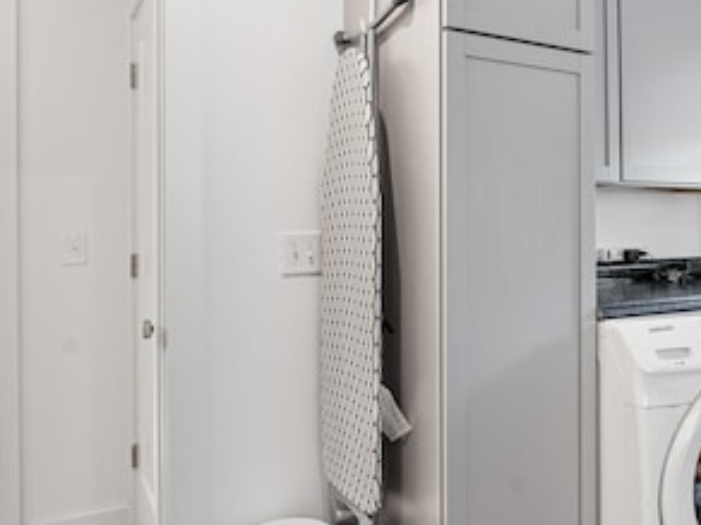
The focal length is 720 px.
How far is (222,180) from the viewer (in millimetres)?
2090

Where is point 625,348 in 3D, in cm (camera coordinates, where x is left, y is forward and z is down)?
(-70, 175, 22)

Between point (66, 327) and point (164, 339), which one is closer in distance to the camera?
point (164, 339)

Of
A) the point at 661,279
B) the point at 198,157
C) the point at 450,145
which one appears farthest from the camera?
the point at 661,279

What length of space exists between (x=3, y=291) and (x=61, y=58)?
886 millimetres

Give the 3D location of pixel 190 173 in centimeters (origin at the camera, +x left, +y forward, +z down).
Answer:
(41, 204, -24)

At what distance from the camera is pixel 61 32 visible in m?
2.95

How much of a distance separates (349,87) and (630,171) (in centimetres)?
106

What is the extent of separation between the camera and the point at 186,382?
207 cm

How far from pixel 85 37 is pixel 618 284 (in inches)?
88.0

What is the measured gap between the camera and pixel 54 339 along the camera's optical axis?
9.75 feet

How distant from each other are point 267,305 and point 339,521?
0.65 metres

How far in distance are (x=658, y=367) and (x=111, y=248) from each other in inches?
84.7

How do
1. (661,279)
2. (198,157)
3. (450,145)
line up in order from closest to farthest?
(450,145)
(198,157)
(661,279)

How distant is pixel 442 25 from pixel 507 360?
81 cm

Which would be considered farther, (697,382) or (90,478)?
(90,478)

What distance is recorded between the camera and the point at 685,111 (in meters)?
2.46

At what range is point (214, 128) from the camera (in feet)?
6.80

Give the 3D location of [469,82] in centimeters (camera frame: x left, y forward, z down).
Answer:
(-28, 166, -42)

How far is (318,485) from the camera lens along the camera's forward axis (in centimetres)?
224

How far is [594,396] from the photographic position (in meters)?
1.84

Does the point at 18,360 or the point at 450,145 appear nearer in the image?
the point at 450,145

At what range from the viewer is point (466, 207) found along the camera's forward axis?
1.67m
